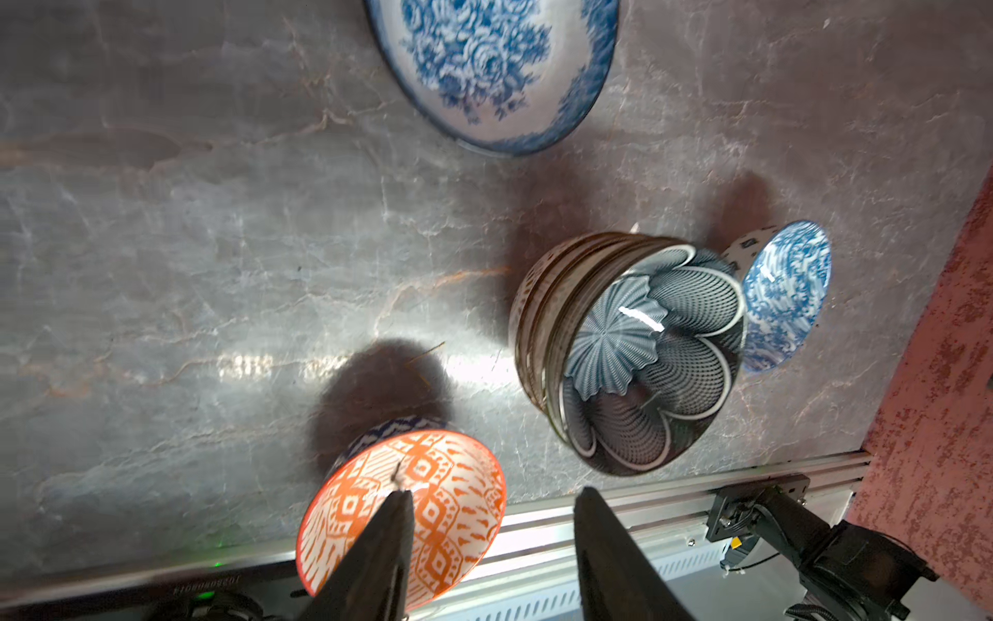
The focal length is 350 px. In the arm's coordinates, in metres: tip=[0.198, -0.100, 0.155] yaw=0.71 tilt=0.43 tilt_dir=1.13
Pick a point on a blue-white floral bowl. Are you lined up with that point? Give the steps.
Blue-white floral bowl: at (781, 257)
Spot straight below the gripper: (404, 326)
Gap right in the image ≈ 0.329 m
Gap up in the image ≈ 0.023 m
Image right, in the arm's axes = (cos(yaw), sin(yaw)) = (cos(0.71), sin(0.71)) = (0.758, 0.652)
Image up, in the arm's axes = (-sin(yaw), cos(yaw)) = (-0.652, 0.758)
Move = gap right × image right + gap up × image up = 0.329 × (0.758, 0.652) + 0.023 × (-0.652, 0.758) = (0.234, 0.232) m
Goal = tip + move = (0.198, -0.100) + (0.234, 0.232) = (0.432, 0.132) m
Length of the move = √(0.234² + 0.232²) = 0.330 m
Lined up (within 0.02 m)? 0.330 ≥ 0.02, so no
